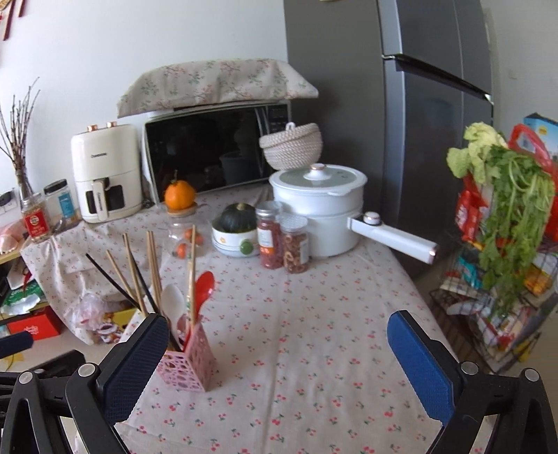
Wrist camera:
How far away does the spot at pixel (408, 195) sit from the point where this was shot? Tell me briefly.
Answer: About 72.4 centimeters from the camera.
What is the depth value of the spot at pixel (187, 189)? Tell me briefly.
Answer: Close to 61.7 centimeters.
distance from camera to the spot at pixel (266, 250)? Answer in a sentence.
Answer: It's 58.7 centimeters away.
